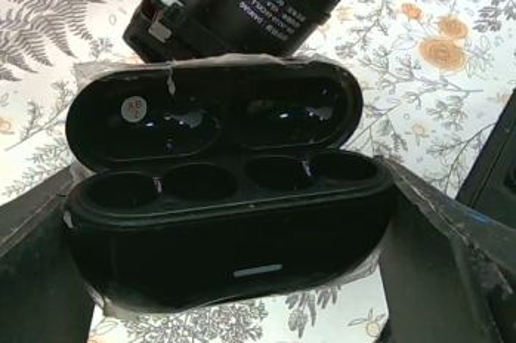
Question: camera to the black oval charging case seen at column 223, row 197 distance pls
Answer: About 11.4 centimetres from the camera.

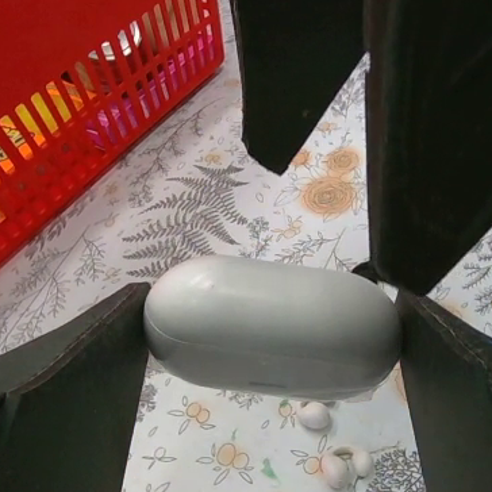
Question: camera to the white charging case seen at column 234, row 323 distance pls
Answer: About 12.3 centimetres from the camera.

